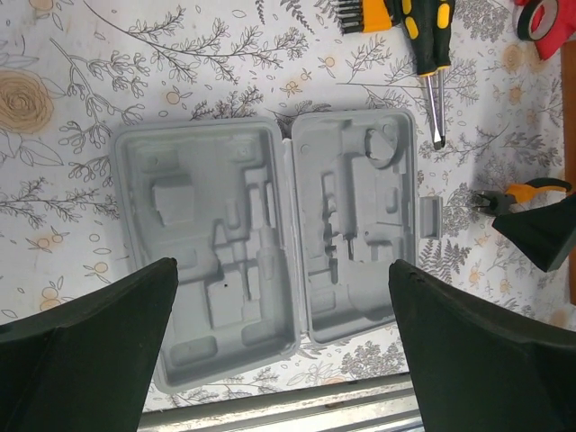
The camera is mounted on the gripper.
> If the black tape roll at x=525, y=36 were knocked straight sideways toward the closer of the photo's left and right edges, which edge would it head for, left or right?
right
> Were the photo reflected across its vertical midline, where would the black tape roll end up, left or right?
left
